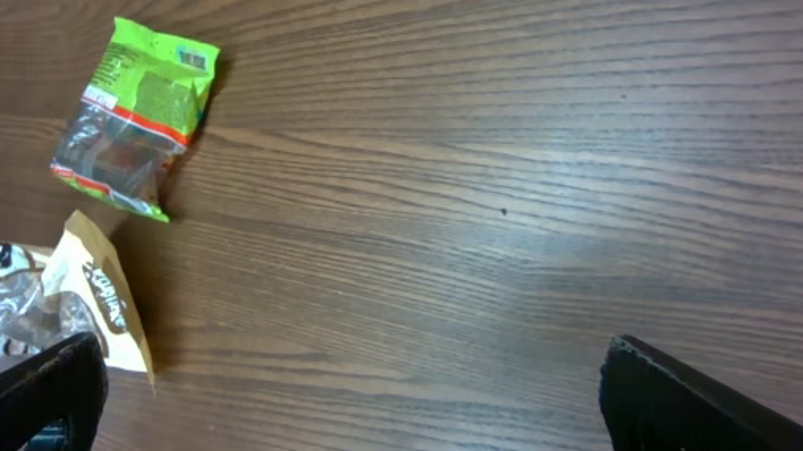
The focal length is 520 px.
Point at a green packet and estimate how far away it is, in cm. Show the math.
Pixel: (130, 128)
Endpoints: (106, 201), (163, 33)
Apparent size = sqrt((163 - 106)^2 + (201 - 33)^2) = 177 px
Physical size ≈ 15.6 cm
Distance = focal length * physical size / apparent size = 520 * 15.6 / 177 = 45.8 cm
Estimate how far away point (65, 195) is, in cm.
50.9
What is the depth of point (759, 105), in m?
0.294
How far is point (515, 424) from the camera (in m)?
0.328
